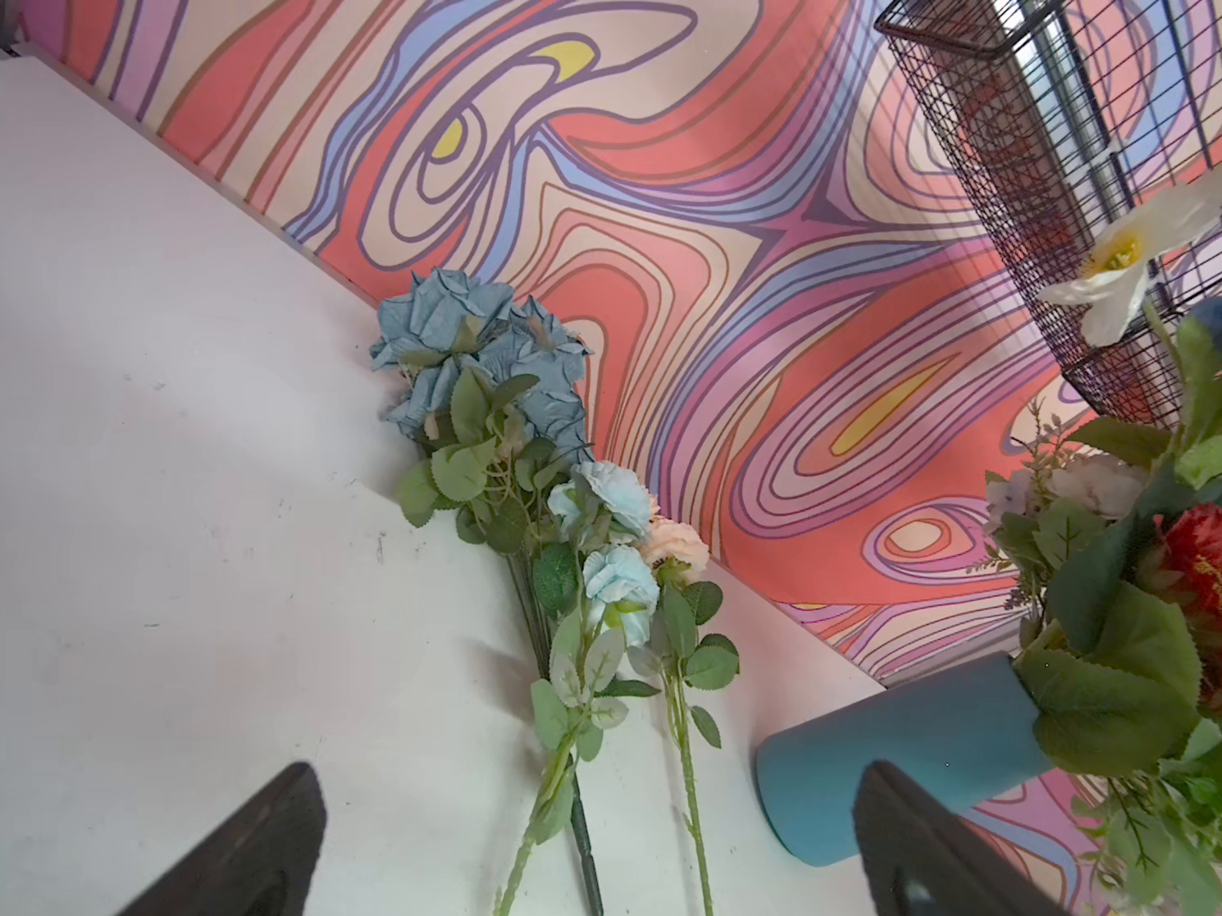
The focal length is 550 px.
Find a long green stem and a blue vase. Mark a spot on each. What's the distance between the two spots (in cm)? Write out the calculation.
Long green stem: pixel (678, 702), depth ≈ 42.9 cm
Blue vase: pixel (946, 726), depth ≈ 38.9 cm
Difference in the image plane ≈ 18.3 cm
Depth difference = 42.9 - 38.9 = 4.0 cm
Straight-line distance = sqrt(difference in the image plane^2 + depth difference^2) = sqrt(18.3^2 + 4.0^2) = 18.7 cm
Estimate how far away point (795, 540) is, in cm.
70.2
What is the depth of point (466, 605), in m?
0.359
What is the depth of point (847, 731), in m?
0.435
